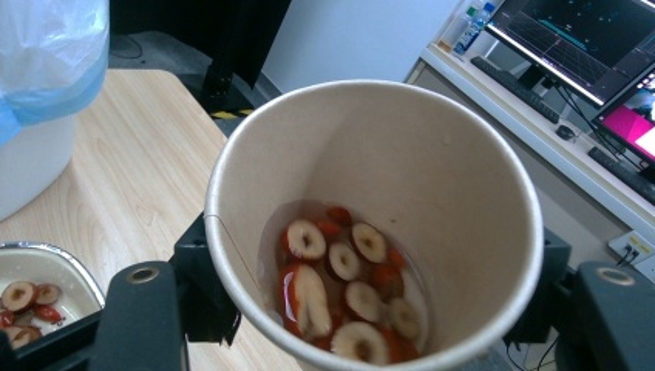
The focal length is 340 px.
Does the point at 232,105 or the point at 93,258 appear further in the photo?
the point at 232,105

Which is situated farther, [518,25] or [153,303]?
[518,25]

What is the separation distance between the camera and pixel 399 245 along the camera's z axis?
13.0 cm

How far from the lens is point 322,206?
0.131 meters

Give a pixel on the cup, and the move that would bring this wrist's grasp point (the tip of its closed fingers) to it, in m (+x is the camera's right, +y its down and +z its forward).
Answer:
(402, 155), offset (0.016, -0.017, -0.001)

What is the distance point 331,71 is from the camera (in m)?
1.633

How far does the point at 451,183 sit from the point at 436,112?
0.069 feet

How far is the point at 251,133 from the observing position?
0.087 metres

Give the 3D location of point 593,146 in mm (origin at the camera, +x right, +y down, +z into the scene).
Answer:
(1116, -164, 1389)

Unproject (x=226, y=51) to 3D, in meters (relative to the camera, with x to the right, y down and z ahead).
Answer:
(-0.464, -0.619, 1.550)

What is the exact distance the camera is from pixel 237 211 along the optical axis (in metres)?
0.085

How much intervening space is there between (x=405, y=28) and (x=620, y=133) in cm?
96.6

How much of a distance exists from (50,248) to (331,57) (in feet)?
5.109

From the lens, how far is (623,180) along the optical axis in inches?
46.17

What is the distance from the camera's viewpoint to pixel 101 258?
0.345m

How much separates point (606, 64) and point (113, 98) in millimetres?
1710

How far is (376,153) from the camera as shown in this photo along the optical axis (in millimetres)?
116

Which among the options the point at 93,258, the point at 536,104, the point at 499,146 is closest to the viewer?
the point at 499,146
